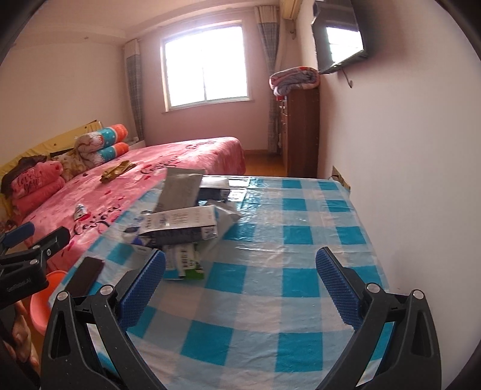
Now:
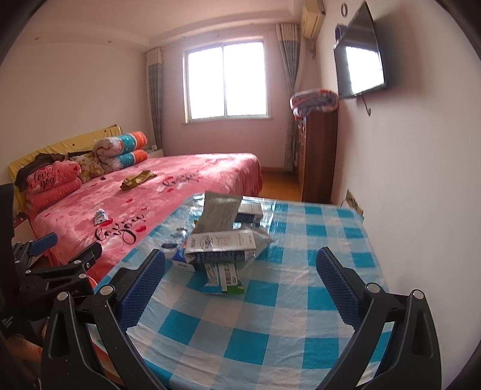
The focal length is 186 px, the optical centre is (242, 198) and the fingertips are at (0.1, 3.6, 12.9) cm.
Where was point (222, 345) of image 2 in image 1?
[178, 340]
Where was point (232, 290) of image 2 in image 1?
[191, 275]
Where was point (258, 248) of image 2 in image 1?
[220, 224]
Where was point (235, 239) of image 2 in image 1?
[192, 215]
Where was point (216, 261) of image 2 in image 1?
[173, 241]
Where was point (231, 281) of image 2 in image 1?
[188, 264]
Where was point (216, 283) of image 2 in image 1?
[172, 267]
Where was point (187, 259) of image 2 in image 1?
[143, 242]
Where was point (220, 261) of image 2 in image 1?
[177, 241]
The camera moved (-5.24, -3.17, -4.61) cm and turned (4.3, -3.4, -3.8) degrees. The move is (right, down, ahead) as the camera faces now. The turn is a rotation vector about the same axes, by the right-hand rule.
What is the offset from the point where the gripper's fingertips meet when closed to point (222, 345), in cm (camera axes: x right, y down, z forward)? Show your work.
Same point in image 1: (178, 340)
Lens distortion: too large to triangulate
Estimated depth ~ 20.7 cm
Right of the camera ~ -2.9 cm
Down from the camera ~ 21.6 cm
From the fingertips = (right, down, depth) - fingertips = (-2.9, 21.6, 20.7) - (0.1, 3.6, 12.9) = (-3.0, 18.0, 7.8) cm
Between the fingers? no
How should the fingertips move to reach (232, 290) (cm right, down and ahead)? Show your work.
Same point in image 1: (191, 275)
Lens distortion: too large to triangulate
Estimated depth ~ 28.9 cm
Right of the camera ~ -1.7 cm
Down from the camera ~ 15.8 cm
From the fingertips = (right, down, depth) - fingertips = (-1.7, 15.8, 28.9) - (0.1, 3.6, 12.9) = (-1.8, 12.2, 16.0) cm
Between the fingers? no
